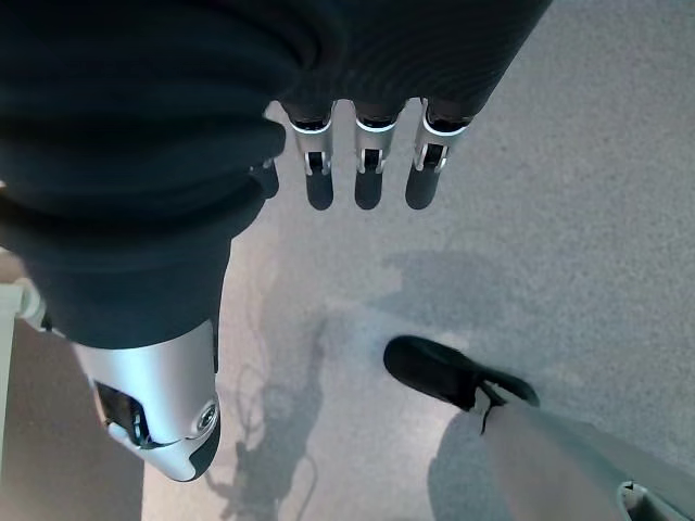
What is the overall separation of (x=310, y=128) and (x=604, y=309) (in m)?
0.457

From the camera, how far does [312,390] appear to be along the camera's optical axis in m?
0.536

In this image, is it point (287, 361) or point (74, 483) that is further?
point (74, 483)

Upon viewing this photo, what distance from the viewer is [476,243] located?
1.571 feet

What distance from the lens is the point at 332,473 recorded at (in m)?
0.513

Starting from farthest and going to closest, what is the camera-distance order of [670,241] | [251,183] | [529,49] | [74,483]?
[74,483] → [529,49] → [670,241] → [251,183]

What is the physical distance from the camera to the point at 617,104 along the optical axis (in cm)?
43.6

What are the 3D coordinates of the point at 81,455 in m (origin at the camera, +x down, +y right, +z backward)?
(0.329, -0.459, -0.634)

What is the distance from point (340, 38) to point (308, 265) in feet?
1.614

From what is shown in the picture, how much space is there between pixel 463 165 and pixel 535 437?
38.0 centimetres

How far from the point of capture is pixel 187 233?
0.069 m

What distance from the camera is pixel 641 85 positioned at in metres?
0.429

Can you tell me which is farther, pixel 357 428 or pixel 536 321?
pixel 357 428

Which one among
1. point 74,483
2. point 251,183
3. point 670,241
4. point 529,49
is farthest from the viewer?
point 74,483

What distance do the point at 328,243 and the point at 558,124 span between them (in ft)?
1.152

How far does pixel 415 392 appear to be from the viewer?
49.1 cm

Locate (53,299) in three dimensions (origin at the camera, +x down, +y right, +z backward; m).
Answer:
(0.005, -0.060, -0.075)

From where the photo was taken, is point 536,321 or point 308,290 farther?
point 308,290

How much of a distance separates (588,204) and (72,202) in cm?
53.7

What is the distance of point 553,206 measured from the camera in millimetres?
452

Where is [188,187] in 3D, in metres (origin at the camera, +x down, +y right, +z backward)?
(-0.017, -0.027, -0.065)

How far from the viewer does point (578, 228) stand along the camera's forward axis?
442 millimetres

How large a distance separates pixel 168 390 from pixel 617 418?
523 mm
